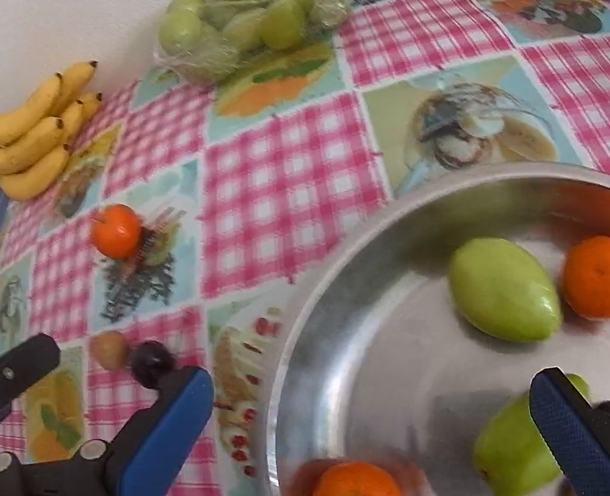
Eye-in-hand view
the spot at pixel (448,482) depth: 138 mm
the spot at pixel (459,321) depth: 165 mm
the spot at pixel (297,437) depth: 154 mm
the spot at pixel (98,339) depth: 228 mm
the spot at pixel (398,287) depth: 178 mm
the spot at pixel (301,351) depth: 163 mm
